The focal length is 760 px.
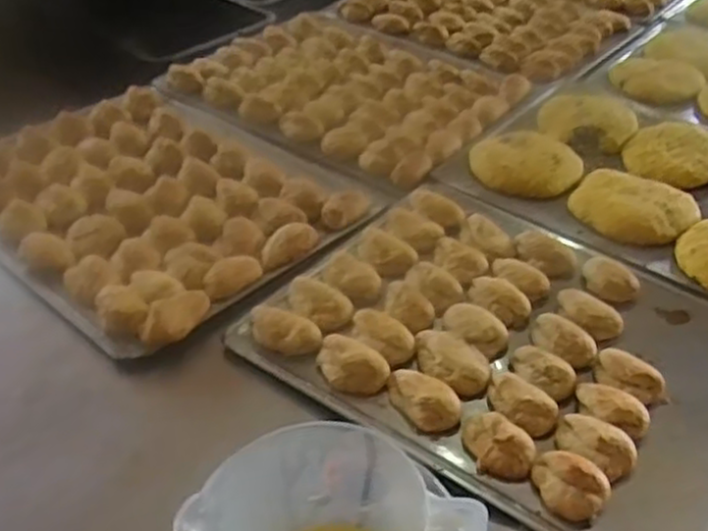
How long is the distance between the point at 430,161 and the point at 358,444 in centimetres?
51.4

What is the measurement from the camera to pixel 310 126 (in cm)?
99.5

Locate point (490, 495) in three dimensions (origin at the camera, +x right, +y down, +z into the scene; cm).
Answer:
(10.5, 17.7, 57.3)

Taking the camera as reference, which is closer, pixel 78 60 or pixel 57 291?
pixel 57 291

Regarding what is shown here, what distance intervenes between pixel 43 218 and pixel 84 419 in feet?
0.91

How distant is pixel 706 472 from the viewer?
577mm

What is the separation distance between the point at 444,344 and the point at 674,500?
234 millimetres

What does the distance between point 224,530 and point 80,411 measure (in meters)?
0.26

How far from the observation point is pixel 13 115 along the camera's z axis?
8.501ft

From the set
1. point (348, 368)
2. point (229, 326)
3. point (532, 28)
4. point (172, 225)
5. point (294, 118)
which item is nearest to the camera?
point (348, 368)

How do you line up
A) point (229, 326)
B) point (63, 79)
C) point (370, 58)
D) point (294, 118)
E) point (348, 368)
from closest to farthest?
point (348, 368), point (229, 326), point (294, 118), point (370, 58), point (63, 79)

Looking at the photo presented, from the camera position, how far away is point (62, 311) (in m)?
0.76

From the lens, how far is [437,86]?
1.07 m

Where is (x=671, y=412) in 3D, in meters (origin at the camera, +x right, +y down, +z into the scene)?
(0.276, 0.128, 0.630)

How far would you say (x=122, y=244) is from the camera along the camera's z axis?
0.81m

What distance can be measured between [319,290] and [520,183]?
29.7cm

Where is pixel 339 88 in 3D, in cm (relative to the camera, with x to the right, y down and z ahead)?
(-1.7, -24.0, 106.8)

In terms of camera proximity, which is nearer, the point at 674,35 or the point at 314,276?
the point at 314,276

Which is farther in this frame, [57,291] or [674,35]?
[674,35]

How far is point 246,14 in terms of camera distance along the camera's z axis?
9.290 feet

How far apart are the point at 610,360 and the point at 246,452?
34.7cm

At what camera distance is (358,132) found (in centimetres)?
98.4

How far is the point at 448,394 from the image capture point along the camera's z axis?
63.6 cm
